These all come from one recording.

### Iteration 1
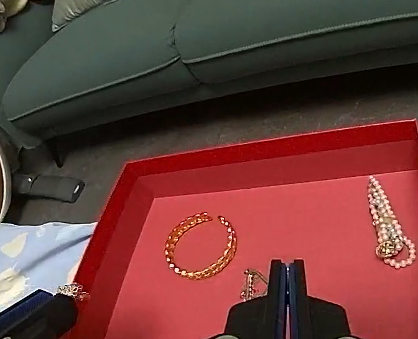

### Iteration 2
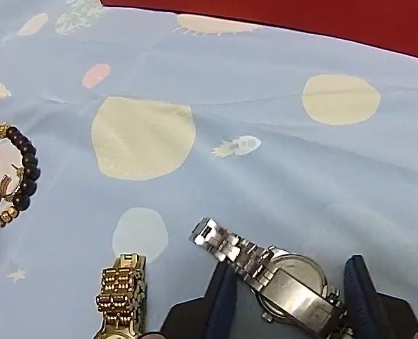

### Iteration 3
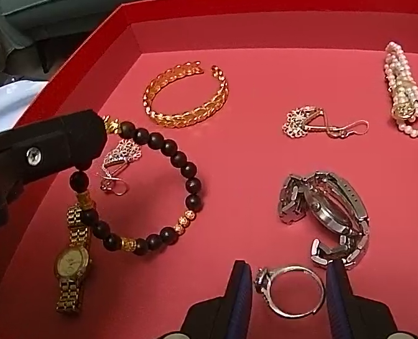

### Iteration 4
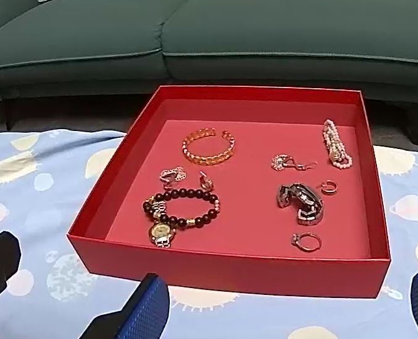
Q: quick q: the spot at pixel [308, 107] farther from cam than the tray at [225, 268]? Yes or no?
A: Yes.
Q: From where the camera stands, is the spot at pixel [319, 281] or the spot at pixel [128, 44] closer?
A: The spot at pixel [319, 281].
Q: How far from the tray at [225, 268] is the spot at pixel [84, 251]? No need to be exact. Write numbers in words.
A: Eleven centimetres.
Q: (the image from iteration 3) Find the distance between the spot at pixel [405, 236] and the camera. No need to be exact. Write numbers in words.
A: Fifteen centimetres.
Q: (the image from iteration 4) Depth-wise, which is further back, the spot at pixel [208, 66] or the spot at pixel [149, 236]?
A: The spot at pixel [208, 66].
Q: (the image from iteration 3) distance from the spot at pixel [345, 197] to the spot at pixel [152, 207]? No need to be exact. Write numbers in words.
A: Ten centimetres.
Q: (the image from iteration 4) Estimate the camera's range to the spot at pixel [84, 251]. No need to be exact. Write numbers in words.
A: Twenty-nine centimetres.
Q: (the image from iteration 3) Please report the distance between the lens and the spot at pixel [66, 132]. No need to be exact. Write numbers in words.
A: Twelve centimetres.
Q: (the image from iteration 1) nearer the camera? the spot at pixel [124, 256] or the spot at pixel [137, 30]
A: The spot at pixel [124, 256].
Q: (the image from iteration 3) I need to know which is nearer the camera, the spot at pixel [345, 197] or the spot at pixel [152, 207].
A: The spot at pixel [345, 197].
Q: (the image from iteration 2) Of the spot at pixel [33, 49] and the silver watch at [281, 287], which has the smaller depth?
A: The silver watch at [281, 287].
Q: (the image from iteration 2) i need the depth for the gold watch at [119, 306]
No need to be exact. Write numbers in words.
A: Twelve centimetres.
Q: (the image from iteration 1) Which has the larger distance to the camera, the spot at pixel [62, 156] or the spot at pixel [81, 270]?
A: The spot at pixel [62, 156].
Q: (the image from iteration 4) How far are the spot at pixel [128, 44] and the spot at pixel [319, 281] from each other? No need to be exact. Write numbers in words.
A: Eighty-four centimetres.
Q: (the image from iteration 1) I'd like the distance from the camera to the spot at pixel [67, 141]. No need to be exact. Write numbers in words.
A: One hundred forty-nine centimetres.
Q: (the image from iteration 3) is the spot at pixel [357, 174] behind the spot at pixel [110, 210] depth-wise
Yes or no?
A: No.
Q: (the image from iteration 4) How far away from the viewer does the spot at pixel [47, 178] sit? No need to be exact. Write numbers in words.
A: Forty-two centimetres.
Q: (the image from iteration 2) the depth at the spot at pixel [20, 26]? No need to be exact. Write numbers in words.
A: Twenty-eight centimetres.
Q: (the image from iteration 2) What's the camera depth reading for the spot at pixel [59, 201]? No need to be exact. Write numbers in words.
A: Sixteen centimetres.
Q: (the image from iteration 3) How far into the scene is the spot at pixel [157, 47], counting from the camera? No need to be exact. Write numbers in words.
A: Twenty-nine centimetres.
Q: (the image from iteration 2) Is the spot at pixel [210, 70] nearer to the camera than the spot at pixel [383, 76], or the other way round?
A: The spot at pixel [383, 76].
